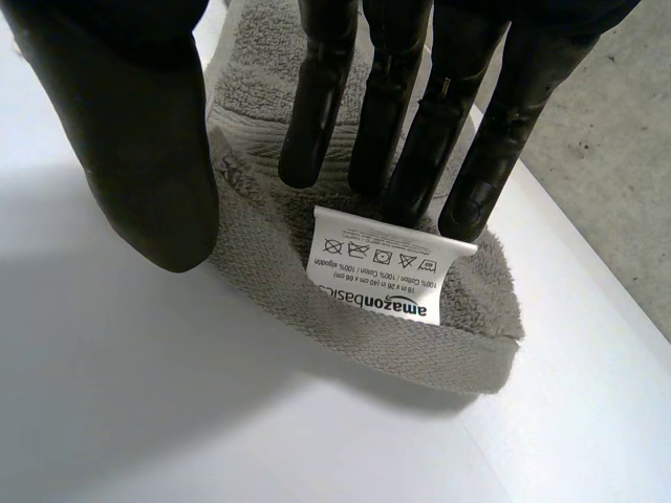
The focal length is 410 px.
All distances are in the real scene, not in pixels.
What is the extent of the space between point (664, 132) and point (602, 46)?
0.466 ft

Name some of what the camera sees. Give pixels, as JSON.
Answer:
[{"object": "white care label", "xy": [384, 267]}, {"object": "towel", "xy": [263, 272]}]

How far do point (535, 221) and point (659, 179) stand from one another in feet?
0.662

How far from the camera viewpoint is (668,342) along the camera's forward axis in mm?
541

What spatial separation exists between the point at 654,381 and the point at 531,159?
0.345 m

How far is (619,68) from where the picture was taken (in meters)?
0.546

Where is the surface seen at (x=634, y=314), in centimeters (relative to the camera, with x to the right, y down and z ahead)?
(37.9, 8.4, 51.2)

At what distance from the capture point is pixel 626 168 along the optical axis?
0.553 meters

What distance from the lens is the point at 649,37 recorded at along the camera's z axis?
20.60 inches

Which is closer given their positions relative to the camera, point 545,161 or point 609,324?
point 609,324

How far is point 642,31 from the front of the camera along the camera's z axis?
527 mm

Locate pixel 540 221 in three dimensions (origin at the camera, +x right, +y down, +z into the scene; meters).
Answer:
(0.252, -0.032, 0.497)

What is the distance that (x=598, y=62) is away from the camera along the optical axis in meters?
0.559

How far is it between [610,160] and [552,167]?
0.240 feet

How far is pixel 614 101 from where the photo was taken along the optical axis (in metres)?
0.552

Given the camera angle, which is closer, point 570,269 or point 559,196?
point 570,269

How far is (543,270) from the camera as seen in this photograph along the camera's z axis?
407 mm
